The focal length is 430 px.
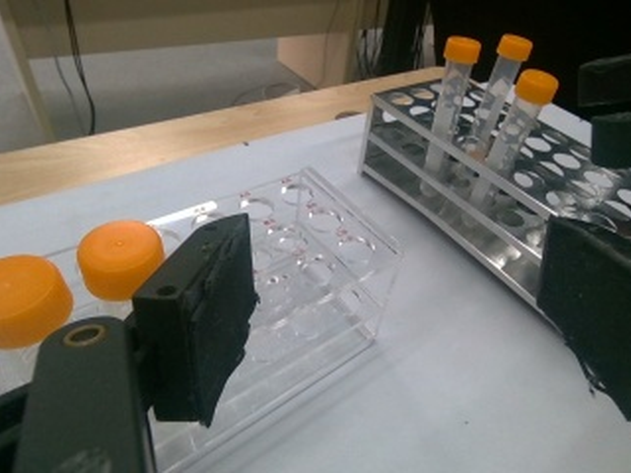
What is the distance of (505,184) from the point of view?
248 mm

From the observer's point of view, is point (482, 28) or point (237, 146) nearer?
point (237, 146)

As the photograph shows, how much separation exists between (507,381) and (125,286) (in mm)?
207

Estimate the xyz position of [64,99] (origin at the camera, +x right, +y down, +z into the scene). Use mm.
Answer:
(-978, -537, 1744)

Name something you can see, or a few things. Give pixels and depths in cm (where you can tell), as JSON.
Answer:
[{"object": "clear rack", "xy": [330, 267]}, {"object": "metal rack", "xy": [626, 207], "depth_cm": 23.6}]

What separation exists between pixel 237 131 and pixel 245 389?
303 millimetres

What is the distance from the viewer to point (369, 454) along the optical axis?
19.7 cm

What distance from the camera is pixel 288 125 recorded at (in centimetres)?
46.2

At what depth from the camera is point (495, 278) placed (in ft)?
0.948

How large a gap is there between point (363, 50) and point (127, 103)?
1.011 meters

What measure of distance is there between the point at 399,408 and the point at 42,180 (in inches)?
12.72

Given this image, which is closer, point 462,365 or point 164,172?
point 462,365

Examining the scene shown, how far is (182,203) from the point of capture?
1.044 feet

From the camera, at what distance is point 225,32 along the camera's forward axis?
58.89 inches

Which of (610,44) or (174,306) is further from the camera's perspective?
(610,44)

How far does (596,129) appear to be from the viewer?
17.3 centimetres

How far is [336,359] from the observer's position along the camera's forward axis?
23.2 cm

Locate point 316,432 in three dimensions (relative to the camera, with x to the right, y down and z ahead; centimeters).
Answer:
(0.1, 9.3, 20.4)
